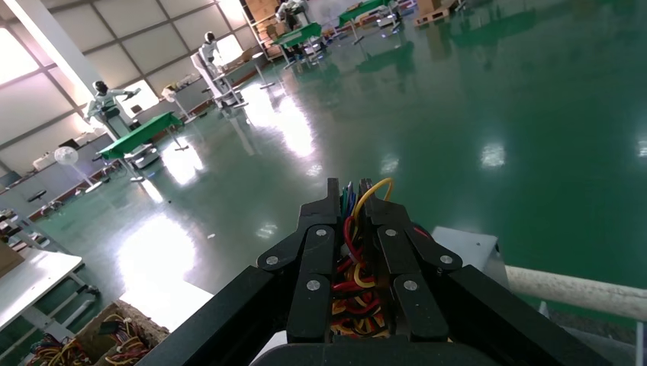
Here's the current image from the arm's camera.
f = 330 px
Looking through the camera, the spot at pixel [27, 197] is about 6.0 m away.
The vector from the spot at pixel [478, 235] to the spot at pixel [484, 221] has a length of 1.6 m.
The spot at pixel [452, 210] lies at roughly 1.9 m from the camera.
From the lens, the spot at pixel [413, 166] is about 2.5 m away.
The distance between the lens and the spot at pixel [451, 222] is 1.9 m.
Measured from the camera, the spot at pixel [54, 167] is 6.2 m away.
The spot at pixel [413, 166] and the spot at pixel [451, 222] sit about 0.7 m from each other.
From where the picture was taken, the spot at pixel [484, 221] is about 1.8 m away.
